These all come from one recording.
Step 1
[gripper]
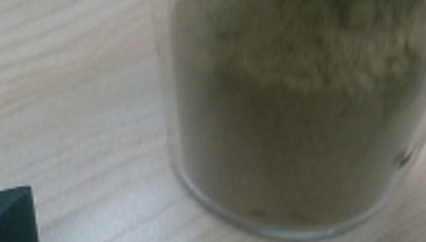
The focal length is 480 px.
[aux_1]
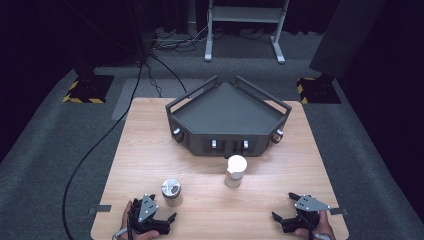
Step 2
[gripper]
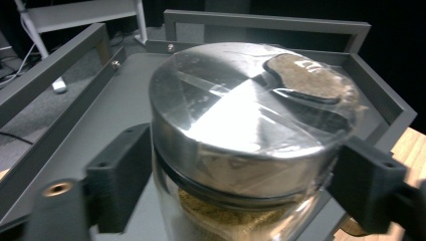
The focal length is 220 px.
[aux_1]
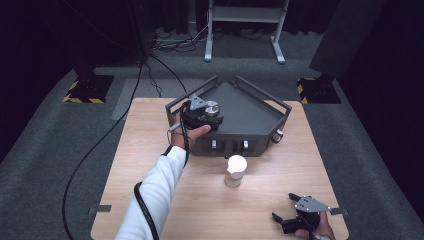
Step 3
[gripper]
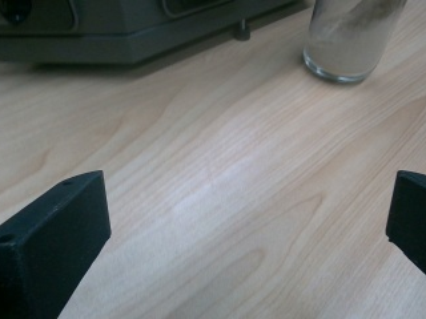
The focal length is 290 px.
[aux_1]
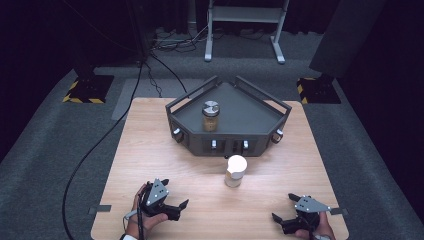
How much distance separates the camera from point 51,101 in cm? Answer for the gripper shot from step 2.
157.2 cm
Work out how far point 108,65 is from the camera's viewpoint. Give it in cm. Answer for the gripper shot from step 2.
24.1 cm
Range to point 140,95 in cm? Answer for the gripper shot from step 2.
22.5 cm
